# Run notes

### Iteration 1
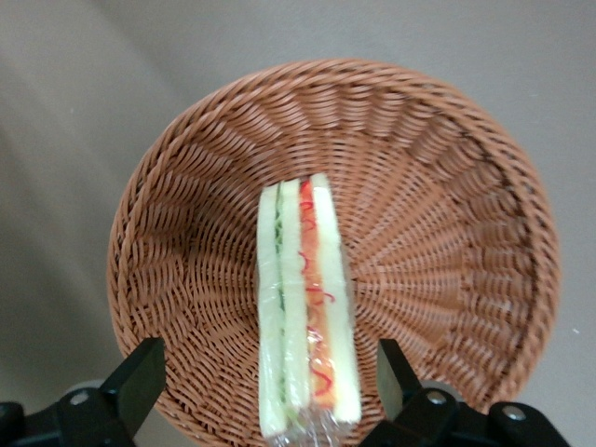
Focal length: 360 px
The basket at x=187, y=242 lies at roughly 272 mm from the camera.
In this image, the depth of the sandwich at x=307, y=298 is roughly 195 mm.

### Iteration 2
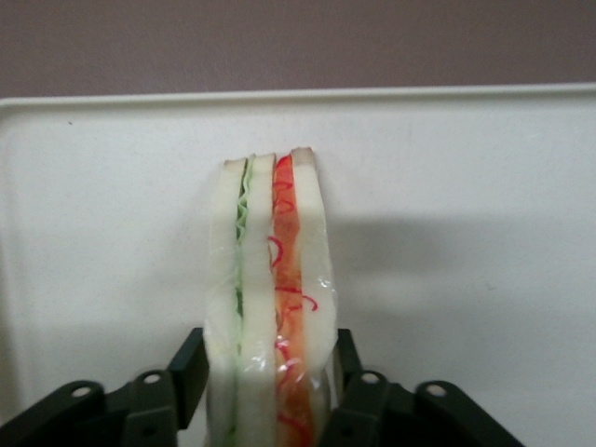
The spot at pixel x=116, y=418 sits 102 mm from the camera.
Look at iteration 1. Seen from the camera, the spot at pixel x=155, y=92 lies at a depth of 262 mm.
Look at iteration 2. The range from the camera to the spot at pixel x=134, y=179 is 192 mm.
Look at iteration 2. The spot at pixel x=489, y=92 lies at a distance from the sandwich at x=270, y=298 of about 157 mm.
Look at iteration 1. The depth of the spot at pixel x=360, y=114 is 237 mm.
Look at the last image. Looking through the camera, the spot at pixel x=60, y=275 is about 199 mm away.
